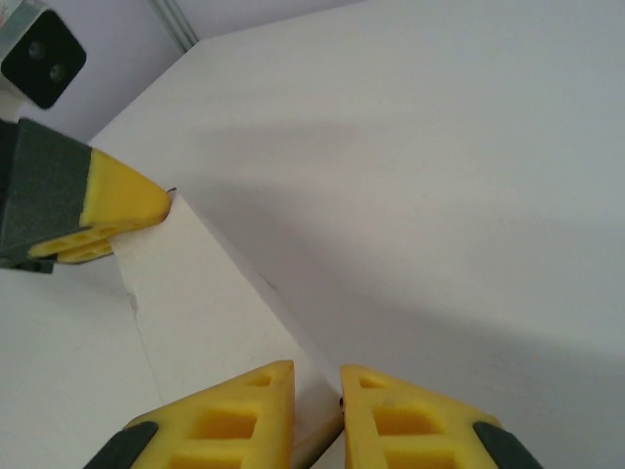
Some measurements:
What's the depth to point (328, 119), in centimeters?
37.0 cm
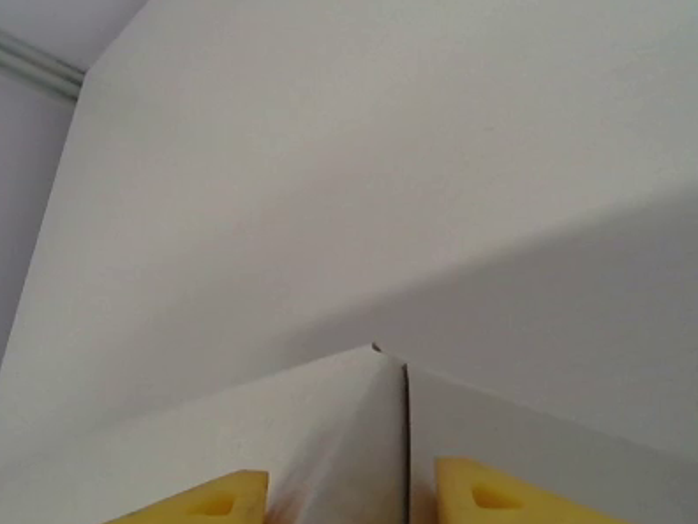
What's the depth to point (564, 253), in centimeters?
20.3 cm
